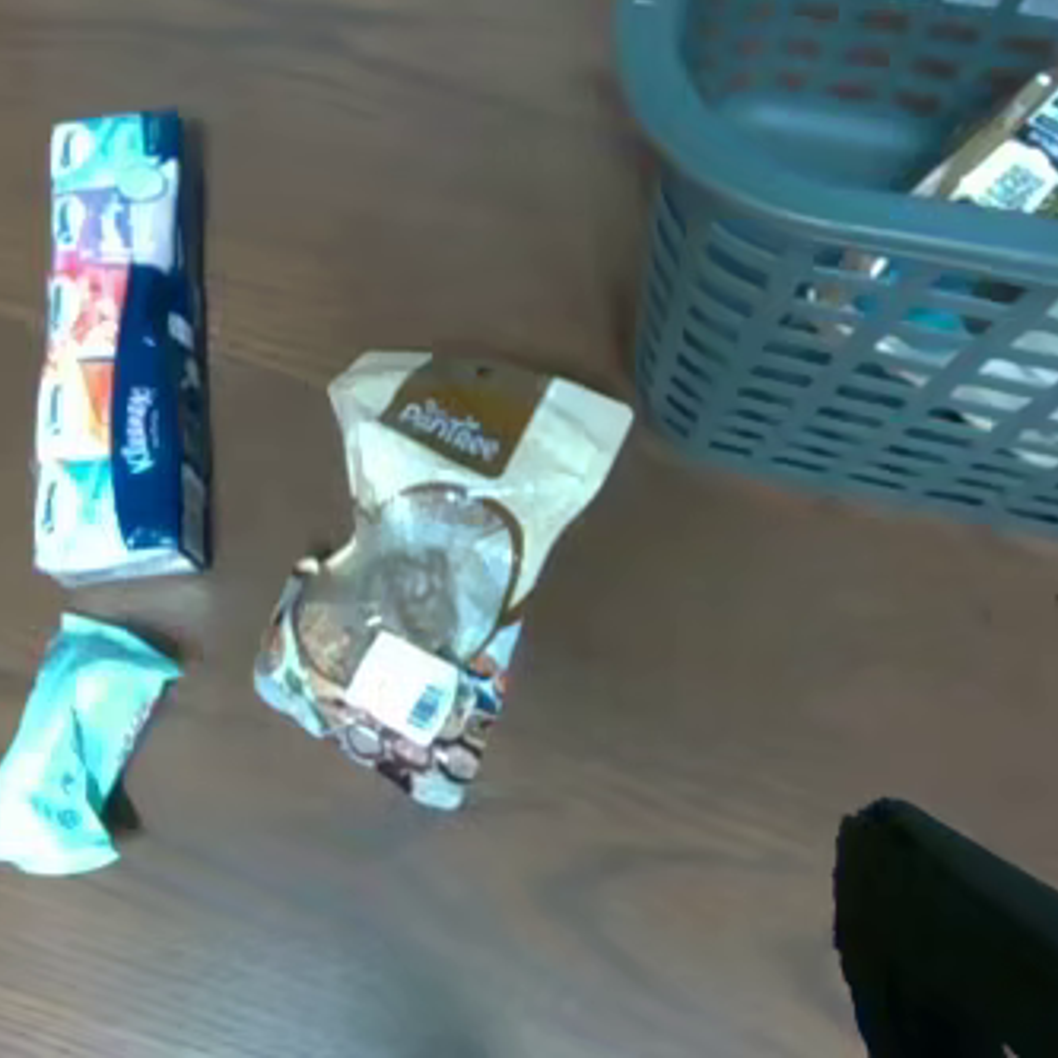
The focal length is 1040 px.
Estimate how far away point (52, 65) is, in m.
0.675
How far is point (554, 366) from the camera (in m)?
0.577
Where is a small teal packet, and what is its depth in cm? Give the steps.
Position in the image: (103, 678)
Edge pixels: (31, 872), (117, 626)
Apparent span = √((117 − 31)² + (872 − 626)²) = 261 px
True span ≈ 11.9 cm
Distance from the camera = focal length × true span ÷ apparent span = 1040 × 11.9 ÷ 261 = 47.4 cm
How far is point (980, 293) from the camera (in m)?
0.328
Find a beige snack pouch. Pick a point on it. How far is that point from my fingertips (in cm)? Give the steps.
Where the fingertips would meet: pixel (379, 852), depth ≈ 9.5 cm
Beige snack pouch: pixel (484, 440), depth ≈ 50.9 cm
Forward = object depth − fingertip depth = 50.9 − 9.5 = 41.4 cm
Right of the fingertips ≈ 4.8 cm
Down from the fingertips ≈ -5.7 cm
Total distance = √(forward² + right² + down²) = √(41.4² + 4.8² + (-5.7)²) = 42.1 cm
